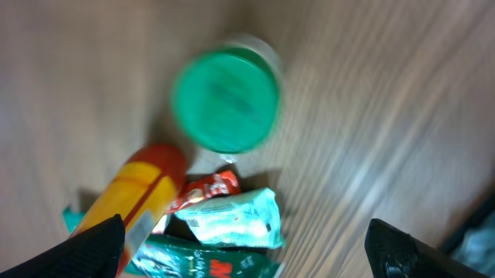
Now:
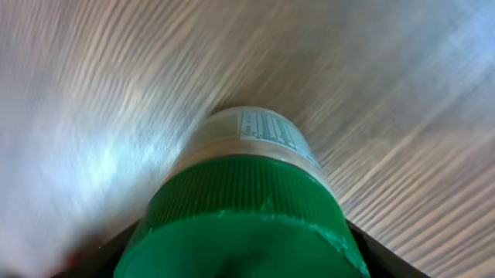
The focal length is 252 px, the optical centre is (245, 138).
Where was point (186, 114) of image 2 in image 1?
[171, 12]
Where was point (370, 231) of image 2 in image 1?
[324, 47]
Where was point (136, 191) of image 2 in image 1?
[166, 80]
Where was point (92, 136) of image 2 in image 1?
[129, 52]
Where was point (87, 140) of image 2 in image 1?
[128, 57]
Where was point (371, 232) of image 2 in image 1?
[326, 47]
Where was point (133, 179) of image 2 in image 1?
[161, 72]
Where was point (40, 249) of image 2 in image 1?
[133, 145]
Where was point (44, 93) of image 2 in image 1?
[96, 35]
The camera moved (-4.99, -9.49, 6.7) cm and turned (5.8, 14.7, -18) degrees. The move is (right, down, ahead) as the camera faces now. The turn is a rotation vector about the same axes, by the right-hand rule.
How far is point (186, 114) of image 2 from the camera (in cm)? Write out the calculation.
In image 1: (171, 12)
Lens distortion: small
Corrected for the turn = (171, 12) rotated by (-5.8, -14.7, 18) degrees = (143, 5)
Parallax in y = 5 - 114 = -109 px
Pixels from centre = 5 - 138 = -133 px
Depth = (focal length * move down - pixels from centre * move ahead) / parallax = (252 * (-9.49) - (-133) * 6.7) / (-109) = (-2391.48 - (-891.1)) / (-109) = -1500.38 / (-109) = 13.8 cm
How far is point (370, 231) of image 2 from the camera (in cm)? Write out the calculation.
In image 1: (324, 47)
Lens distortion: small
Corrected for the turn = (324, 47) rotated by (-5.8, -14.7, 18) degrees = (275, 95)
Parallax in y = 95 - 231 = -136 px
Pixels from centre = 95 - 138 = -43 px
Depth = (focal length * move down - pixels from centre * move ahead) / parallax = (252 * (-9.49) - (-43) * 6.7) / (-136) = (-2391.48 - (-288.1)) / (-136) = -2103.38 / (-136) = 15.5 cm
